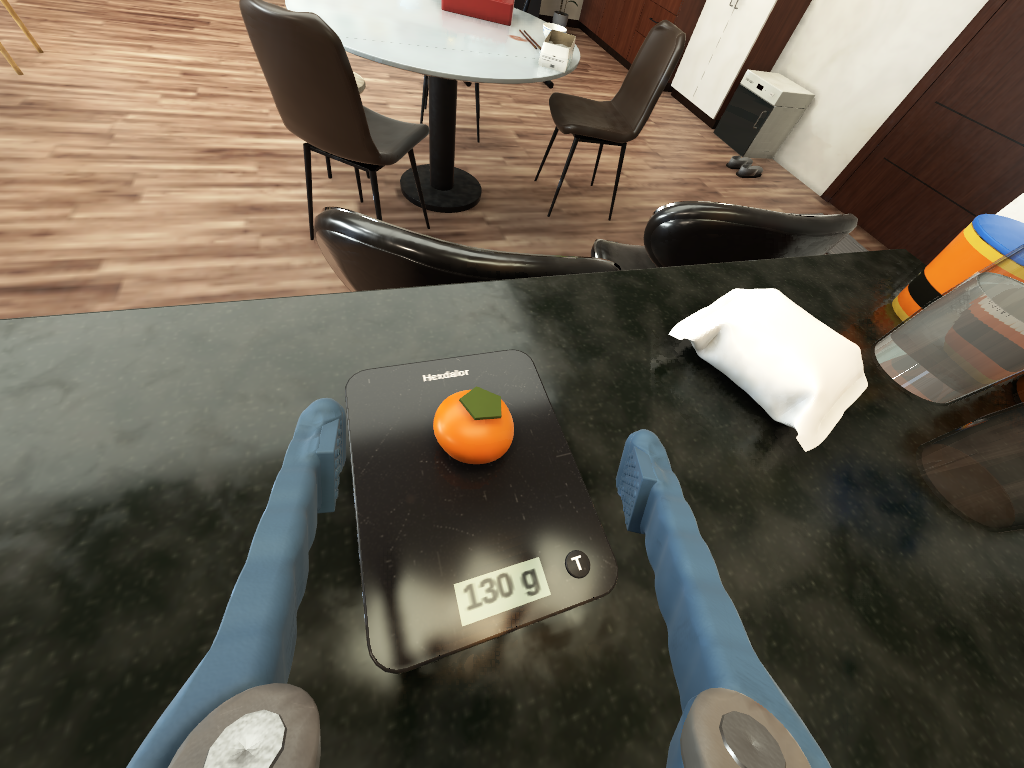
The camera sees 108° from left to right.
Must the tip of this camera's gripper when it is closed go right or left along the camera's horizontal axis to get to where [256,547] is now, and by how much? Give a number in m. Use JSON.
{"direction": "left", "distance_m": 0.049}

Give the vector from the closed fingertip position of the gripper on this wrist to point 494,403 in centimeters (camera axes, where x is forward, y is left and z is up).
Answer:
(9.7, 0.2, 1.4)

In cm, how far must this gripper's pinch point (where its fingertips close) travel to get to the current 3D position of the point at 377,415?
16.0

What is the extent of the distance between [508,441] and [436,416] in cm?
5.5

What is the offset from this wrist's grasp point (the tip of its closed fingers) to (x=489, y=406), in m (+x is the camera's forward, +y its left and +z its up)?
(0.094, 0.006, 0.012)

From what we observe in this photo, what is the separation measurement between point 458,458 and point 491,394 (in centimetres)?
5.2

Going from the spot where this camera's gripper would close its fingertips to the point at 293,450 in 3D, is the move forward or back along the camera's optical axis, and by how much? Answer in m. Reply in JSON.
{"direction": "back", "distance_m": 0.048}

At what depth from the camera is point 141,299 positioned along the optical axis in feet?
4.829

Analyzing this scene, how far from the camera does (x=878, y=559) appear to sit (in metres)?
0.322

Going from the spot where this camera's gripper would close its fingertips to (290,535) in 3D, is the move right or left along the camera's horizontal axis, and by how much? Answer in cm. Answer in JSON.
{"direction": "left", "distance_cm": 4.4}

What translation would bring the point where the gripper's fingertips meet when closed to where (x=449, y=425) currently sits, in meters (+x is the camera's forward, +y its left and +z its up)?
(0.084, 0.033, 0.000)

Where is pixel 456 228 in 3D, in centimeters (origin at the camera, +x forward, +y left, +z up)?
(207.4, 30.8, 86.2)

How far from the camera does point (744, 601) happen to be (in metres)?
0.284

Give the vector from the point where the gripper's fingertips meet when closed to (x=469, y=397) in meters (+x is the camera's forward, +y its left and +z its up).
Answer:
(0.094, 0.020, 0.019)

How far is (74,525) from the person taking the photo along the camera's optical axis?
242 millimetres

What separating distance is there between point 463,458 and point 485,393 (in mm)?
50

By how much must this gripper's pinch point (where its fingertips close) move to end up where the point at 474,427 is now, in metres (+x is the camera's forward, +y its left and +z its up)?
(0.084, 0.015, -0.002)

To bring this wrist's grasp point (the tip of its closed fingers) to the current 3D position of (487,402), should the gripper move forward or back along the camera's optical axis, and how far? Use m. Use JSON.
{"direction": "forward", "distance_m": 0.096}

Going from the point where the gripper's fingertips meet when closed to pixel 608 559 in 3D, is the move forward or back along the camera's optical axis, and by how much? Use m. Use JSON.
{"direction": "forward", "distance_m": 0.093}

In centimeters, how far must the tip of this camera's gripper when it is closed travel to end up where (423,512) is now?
12.2
